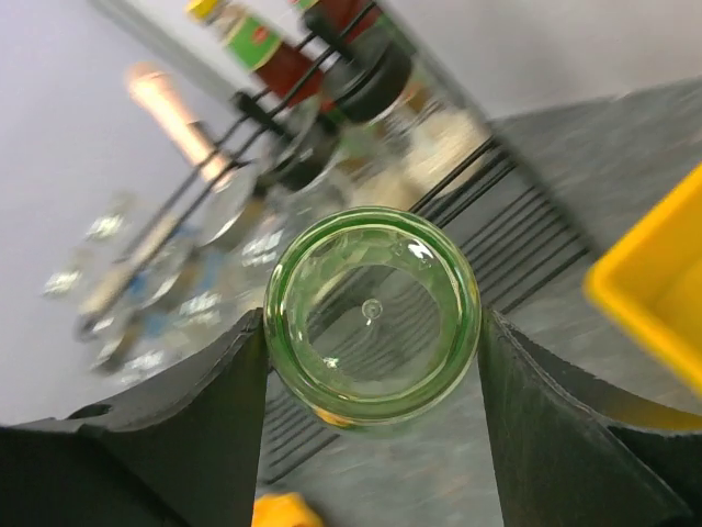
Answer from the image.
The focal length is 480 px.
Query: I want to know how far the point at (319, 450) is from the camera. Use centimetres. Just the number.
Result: 52
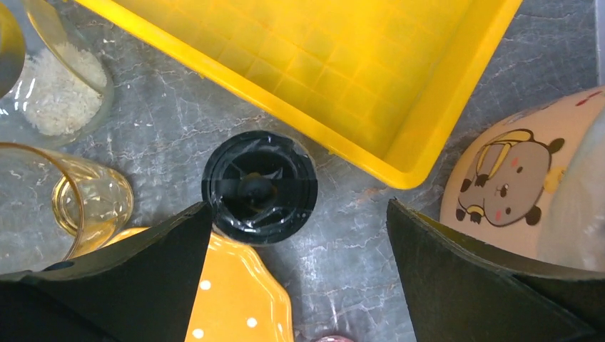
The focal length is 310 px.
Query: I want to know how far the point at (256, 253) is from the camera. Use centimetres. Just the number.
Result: 25
